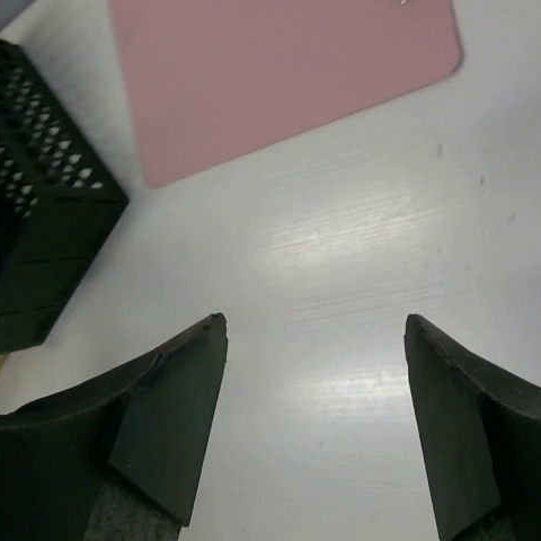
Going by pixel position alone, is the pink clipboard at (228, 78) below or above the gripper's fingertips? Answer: above
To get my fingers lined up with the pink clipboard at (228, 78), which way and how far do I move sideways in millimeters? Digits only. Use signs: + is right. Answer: -83
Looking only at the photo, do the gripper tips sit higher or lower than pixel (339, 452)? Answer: higher
